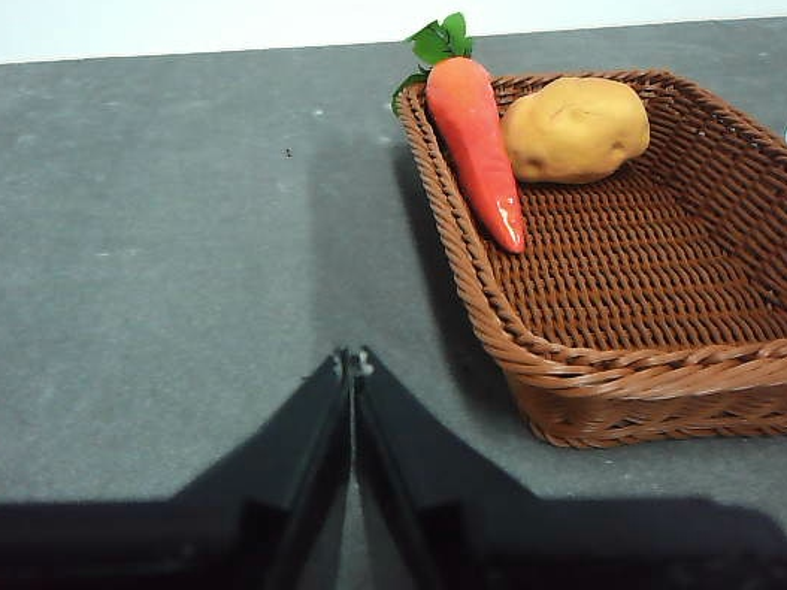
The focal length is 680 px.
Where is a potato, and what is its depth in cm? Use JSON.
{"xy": [571, 133], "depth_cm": 39.6}
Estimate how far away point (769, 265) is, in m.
0.335
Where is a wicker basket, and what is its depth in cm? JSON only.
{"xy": [654, 314], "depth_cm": 32.2}
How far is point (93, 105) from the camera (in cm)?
59.9
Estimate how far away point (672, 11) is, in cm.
77.5
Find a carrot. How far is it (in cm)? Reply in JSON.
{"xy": [462, 103], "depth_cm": 40.3}
